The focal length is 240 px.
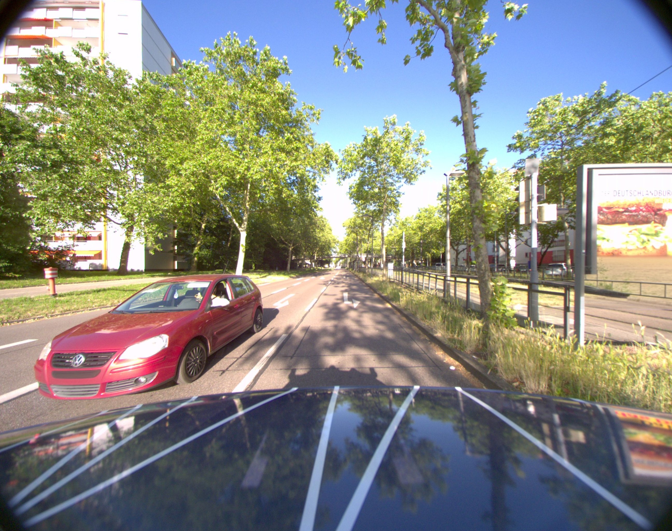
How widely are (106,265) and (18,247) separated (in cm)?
2517

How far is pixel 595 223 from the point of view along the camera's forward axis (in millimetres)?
3168

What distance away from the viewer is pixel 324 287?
1773 cm

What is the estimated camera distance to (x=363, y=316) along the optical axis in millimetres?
7624

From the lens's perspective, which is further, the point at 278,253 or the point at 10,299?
the point at 278,253

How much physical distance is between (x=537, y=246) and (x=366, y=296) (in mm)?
7708

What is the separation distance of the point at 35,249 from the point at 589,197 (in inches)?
979

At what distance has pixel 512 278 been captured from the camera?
776 inches

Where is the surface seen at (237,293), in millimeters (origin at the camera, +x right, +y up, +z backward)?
(-2203, -557, -5202)

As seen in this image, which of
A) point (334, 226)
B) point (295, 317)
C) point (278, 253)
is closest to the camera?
point (295, 317)

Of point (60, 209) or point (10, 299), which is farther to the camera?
point (60, 209)

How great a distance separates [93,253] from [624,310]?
48529mm

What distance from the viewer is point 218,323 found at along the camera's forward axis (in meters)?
3.94

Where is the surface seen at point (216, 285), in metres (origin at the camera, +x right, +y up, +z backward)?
(-2.30, -0.34, -4.50)

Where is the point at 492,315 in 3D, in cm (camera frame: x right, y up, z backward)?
(267, -82, -406)

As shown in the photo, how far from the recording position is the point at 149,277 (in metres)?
20.6

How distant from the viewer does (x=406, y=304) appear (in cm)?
758

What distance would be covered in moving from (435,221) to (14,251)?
4667cm

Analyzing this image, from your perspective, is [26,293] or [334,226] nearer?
[26,293]

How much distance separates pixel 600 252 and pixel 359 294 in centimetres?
1035

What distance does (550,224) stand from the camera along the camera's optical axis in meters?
5.34

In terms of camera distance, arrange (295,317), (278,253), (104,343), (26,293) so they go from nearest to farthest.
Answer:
1. (104,343)
2. (295,317)
3. (26,293)
4. (278,253)

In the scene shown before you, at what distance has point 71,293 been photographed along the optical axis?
1172 cm
